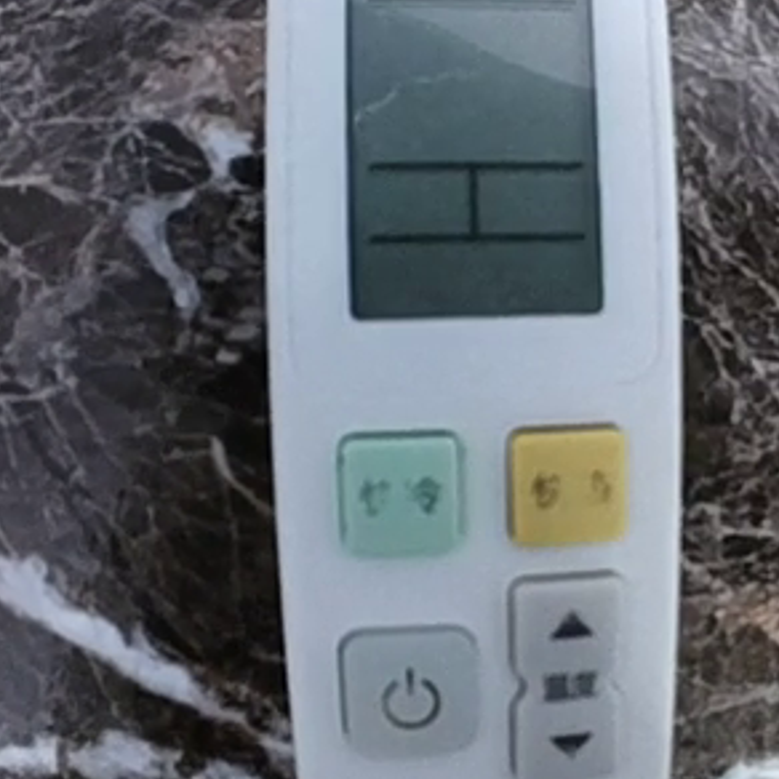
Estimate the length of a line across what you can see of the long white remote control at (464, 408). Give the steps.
Actual size ≈ 3.5 cm
Endpoints: (273, 408), (678, 408)
Size in pixels = 678 - 273 = 405 px
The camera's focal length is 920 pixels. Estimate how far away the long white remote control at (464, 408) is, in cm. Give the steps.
Depth = focal length × actual size / size in pixels = 920 × 3.5 / 405 = 8.0 cm
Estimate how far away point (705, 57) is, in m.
0.099
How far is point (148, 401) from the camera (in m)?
0.093
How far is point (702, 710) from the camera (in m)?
0.102
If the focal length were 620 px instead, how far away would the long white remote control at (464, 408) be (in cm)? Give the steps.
Depth = focal length × actual size / size in pixels = 620 × 3.5 / 405 = 5.4 cm
